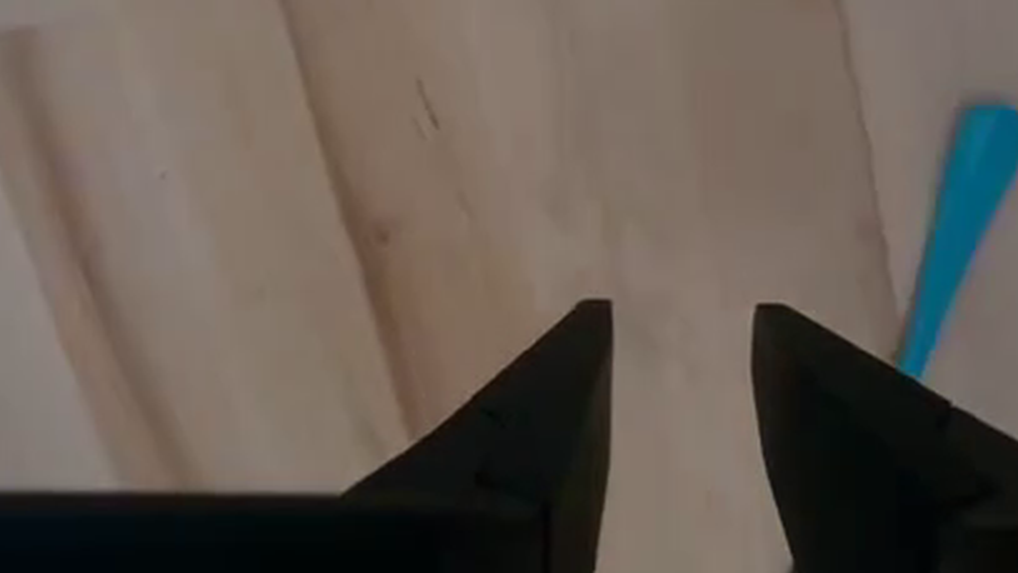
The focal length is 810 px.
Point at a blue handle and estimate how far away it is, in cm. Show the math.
Location: (991, 146)
Edges: (902, 345), (1005, 106)
Size in the image = √((1005 - 902)² + (345 - 106)²) = 260 px
Actual size ≈ 6.7 cm
Distance = focal length · actual size / size in the image = 810 · 6.7 / 260 = 20.9 cm
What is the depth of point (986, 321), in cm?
21.3
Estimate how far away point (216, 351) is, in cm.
22.7
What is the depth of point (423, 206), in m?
0.22
